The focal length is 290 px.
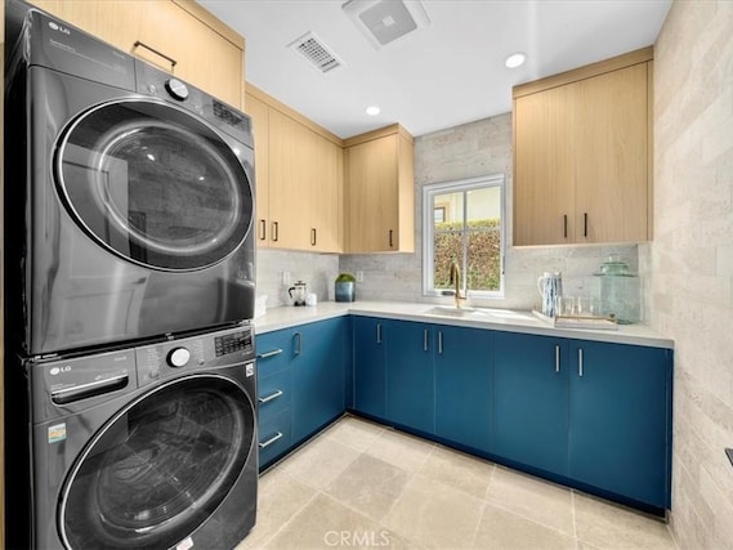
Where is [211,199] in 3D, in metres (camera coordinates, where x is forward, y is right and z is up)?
(1.15, -0.58, 0.29)

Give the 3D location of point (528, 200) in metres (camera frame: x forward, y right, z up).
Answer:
(1.89, 1.09, 0.50)

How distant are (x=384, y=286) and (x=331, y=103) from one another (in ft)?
5.52

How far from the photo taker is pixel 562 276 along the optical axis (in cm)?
211

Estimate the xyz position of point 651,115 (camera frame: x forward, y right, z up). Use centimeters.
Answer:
(152, 156, 87)

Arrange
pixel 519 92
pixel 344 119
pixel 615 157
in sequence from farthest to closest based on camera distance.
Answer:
pixel 344 119
pixel 519 92
pixel 615 157

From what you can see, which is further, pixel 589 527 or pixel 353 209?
pixel 353 209

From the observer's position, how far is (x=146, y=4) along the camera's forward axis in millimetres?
1288

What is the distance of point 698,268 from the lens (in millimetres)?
1035

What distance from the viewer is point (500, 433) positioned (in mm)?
1766

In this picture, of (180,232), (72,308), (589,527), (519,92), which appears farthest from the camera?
(519,92)

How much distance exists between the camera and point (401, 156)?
8.65 ft

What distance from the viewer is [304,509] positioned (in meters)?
1.54

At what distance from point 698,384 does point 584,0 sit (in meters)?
1.71

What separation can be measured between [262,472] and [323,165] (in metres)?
2.35

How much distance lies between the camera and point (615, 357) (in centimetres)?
143

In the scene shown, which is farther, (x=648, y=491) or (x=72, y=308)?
(x=648, y=491)

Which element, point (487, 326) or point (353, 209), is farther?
point (353, 209)

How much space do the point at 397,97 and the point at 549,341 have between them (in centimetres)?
194

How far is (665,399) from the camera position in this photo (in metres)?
1.32

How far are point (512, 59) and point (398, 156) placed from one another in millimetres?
1098

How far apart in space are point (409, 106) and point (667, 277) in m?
1.96

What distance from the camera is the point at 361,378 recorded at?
2.37 metres
